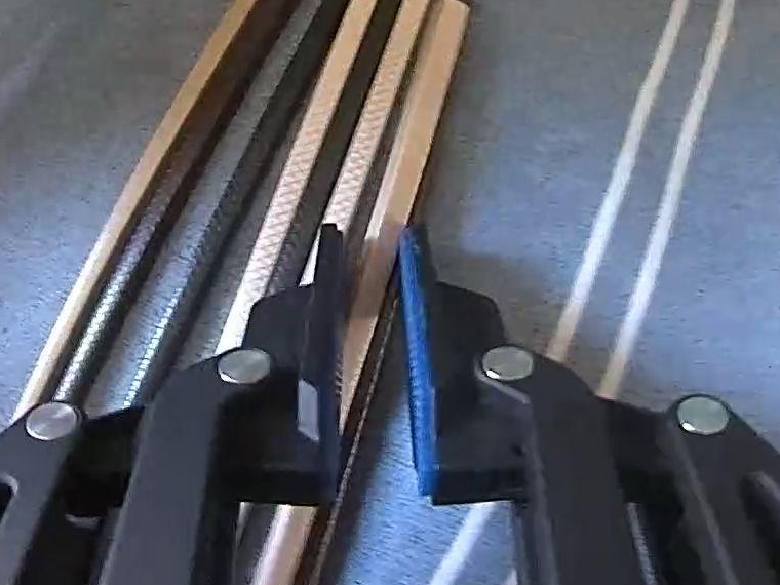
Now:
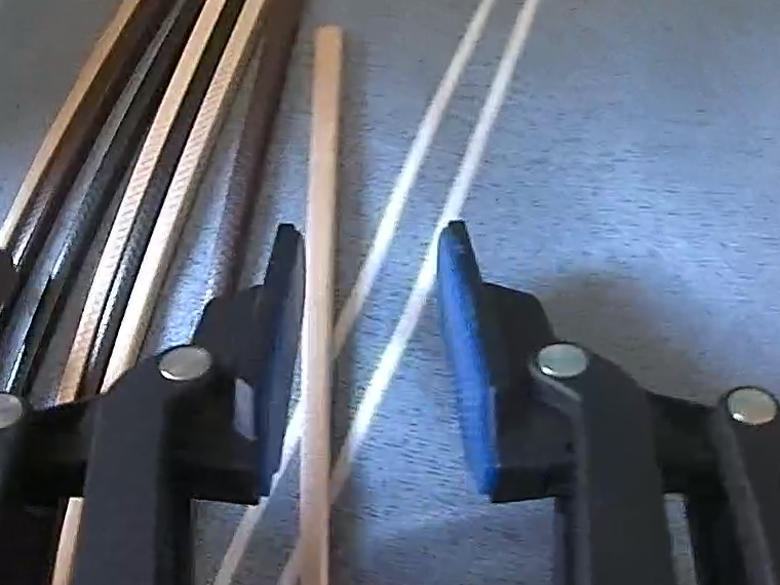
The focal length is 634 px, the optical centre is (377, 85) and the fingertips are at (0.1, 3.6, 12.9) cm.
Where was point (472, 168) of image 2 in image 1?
[671, 211]
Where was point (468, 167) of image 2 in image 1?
[667, 210]
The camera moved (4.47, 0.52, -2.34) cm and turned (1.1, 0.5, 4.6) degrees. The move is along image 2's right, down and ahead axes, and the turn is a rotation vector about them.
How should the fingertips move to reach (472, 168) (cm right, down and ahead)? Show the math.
In image 1: (671, 211)
Lens distortion: too large to triangulate
Depth by eye ≈ 15.5 cm
Right of the camera = (x − centre x) × depth ÷ focal length = (472 − 377) × 15.5 ÷ 634 = 2.3 cm
Down from the camera = (y − centre y) × depth ÷ focal length = (168 − 85) × 15.5 ÷ 634 = 2.0 cm
Offset = (right, down, depth) − fingertips = (2.3, 2.0, 15.5) − (0.1, 3.6, 12.9) = (2.2, -1.6, 2.6) cm
Between the fingers? no
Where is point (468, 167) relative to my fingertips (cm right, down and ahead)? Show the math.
In image 1: (667, 210)
Lens distortion: too large to triangulate
Depth by eye ≈ 15.6 cm
Right of the camera = (x − centre x) × depth ÷ focal length = (468 − 377) × 15.6 ÷ 634 = 2.2 cm
Down from the camera = (y − centre y) × depth ÷ focal length = (167 − 85) × 15.6 ÷ 634 = 2.0 cm
Offset = (right, down, depth) − fingertips = (2.2, 2.0, 15.6) − (0.1, 3.6, 12.9) = (2.1, -1.6, 2.7) cm
Between the fingers? no
